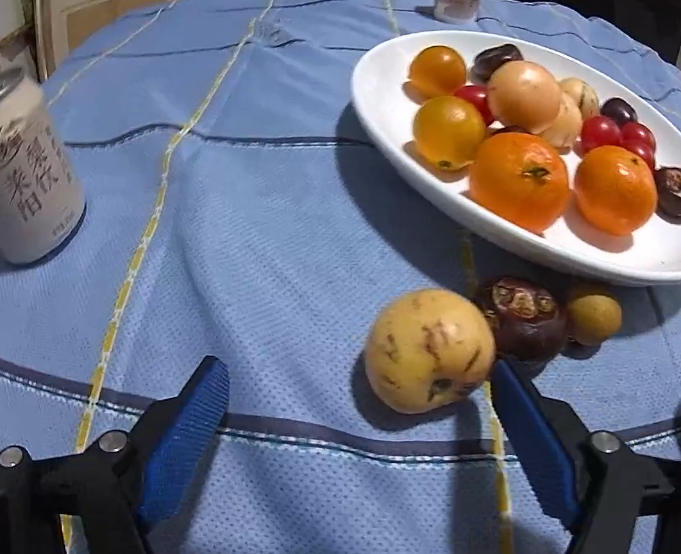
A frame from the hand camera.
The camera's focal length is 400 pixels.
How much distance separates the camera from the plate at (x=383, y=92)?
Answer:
About 21.6 centimeters.
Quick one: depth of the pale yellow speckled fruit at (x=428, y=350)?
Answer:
About 10.8 centimeters.
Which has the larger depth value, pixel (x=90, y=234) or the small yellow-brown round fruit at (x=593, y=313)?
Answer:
Pixel (x=90, y=234).
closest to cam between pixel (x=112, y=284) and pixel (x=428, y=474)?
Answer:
Pixel (x=428, y=474).
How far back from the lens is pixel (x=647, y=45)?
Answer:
About 100.6 centimeters.
